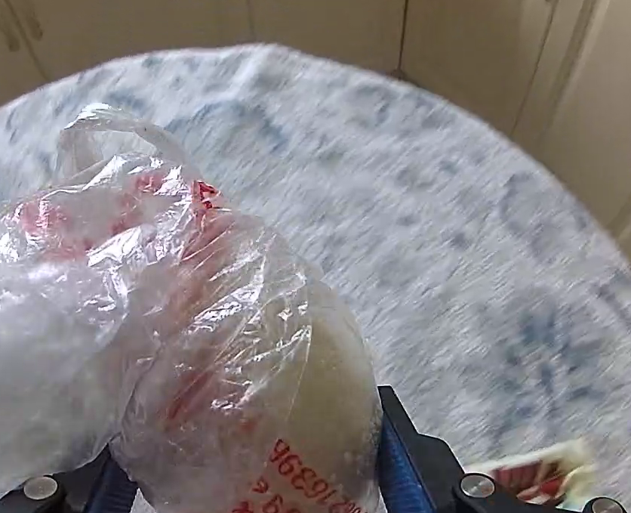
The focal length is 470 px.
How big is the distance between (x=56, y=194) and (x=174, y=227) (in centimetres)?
3.0

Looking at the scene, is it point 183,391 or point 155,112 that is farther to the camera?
point 155,112

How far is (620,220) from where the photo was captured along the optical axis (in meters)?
0.79

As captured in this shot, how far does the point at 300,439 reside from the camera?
86mm

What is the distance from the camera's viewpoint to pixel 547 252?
0.19 metres

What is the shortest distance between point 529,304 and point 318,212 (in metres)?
0.10

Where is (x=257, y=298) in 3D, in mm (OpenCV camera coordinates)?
(-11, 8, 90)

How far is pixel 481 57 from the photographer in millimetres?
930

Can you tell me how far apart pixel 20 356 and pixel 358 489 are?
3.10 inches

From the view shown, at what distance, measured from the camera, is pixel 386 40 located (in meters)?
1.10

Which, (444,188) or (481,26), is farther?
(481,26)

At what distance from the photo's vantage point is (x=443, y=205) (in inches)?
8.06

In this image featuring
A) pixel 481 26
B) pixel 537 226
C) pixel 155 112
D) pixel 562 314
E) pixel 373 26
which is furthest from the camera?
pixel 373 26

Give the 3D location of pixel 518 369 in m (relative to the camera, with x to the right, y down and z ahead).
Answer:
(0.079, 0.042, 0.165)

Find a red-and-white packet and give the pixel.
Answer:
(537, 475)

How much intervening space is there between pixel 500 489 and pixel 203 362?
61mm

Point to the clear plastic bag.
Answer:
(145, 354)

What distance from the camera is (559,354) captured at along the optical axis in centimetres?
16.8

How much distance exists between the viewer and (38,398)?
7.1 centimetres
